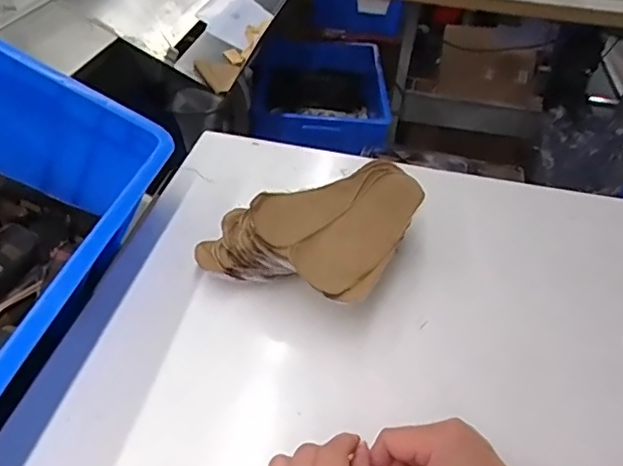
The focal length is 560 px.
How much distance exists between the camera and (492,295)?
785mm

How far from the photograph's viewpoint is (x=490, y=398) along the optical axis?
775mm

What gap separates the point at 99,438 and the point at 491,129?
185.3cm

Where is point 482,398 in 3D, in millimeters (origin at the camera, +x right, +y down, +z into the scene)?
(239, 231, 776)

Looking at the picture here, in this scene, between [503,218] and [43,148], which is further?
[503,218]

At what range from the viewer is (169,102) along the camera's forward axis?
4.615ft

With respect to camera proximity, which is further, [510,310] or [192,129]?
[192,129]

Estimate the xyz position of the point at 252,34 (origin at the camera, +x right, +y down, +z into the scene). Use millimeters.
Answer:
(-130, -439, 1232)

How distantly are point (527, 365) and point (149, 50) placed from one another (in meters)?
0.844

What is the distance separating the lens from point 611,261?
0.751 metres

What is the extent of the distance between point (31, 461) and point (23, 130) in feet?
1.220

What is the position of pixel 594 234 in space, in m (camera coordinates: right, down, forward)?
(0.373, 0.002, 0.735)

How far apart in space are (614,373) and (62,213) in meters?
0.730

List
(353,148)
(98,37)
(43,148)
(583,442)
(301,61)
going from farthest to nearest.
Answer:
(301,61) → (353,148) → (98,37) → (583,442) → (43,148)

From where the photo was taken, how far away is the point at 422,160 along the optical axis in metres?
1.302

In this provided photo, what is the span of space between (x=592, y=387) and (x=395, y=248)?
15.35 inches

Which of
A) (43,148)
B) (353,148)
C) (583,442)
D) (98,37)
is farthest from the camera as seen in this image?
(353,148)

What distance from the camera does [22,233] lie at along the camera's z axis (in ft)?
1.964

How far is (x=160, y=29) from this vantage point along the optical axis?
43.92 inches

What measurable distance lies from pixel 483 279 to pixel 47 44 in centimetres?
84.7

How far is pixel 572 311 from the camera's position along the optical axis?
2.526 feet

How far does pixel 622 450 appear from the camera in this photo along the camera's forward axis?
0.703 metres

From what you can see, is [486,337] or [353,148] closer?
[486,337]
